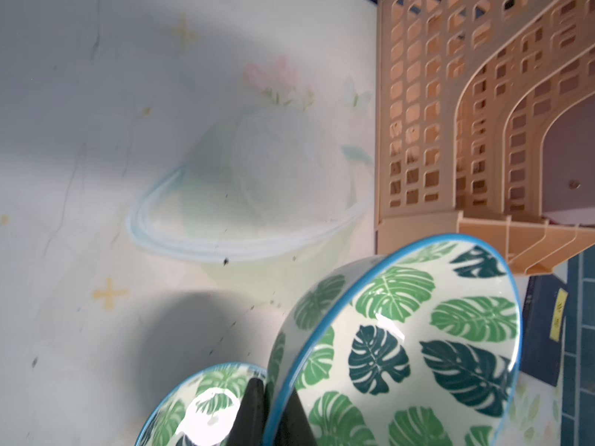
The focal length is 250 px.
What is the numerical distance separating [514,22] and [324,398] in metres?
0.29

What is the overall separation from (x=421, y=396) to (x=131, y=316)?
0.687 ft

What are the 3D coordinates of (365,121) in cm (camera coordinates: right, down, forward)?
(8.0, -11.4, 31.9)

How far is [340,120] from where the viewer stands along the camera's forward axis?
0.30 metres

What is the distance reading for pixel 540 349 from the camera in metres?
0.52

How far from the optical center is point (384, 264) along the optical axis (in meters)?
0.08

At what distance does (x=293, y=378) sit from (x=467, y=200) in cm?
31.2

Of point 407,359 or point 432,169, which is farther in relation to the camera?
point 432,169

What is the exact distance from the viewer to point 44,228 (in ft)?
0.53

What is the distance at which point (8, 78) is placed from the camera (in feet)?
0.52

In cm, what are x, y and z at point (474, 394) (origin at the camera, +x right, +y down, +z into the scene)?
(9.0, 8.2, 13.4)

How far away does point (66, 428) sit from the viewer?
0.533 feet

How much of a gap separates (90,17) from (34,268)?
0.18 m

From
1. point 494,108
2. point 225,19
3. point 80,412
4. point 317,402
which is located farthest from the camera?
point 494,108

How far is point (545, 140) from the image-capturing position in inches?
12.23

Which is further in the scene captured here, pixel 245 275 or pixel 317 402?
pixel 245 275

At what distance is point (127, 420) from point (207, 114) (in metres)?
0.25

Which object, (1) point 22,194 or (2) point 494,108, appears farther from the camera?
(2) point 494,108

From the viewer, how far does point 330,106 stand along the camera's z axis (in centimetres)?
29.4

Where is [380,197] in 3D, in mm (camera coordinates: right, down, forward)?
(97, -27, 313)

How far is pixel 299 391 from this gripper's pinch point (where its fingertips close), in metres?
0.07

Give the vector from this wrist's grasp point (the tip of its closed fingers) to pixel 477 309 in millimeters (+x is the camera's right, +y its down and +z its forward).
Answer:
(100, -14, 42)

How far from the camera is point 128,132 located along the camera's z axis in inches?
7.56

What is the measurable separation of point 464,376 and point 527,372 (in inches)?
20.58

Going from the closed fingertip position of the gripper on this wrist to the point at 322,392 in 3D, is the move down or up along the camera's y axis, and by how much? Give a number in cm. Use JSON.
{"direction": "down", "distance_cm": 4.1}

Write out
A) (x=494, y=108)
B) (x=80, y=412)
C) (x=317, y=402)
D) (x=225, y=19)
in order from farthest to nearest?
1. (x=494, y=108)
2. (x=225, y=19)
3. (x=80, y=412)
4. (x=317, y=402)

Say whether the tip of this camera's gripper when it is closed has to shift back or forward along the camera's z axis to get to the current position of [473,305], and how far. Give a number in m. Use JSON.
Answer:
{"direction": "forward", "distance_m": 0.042}
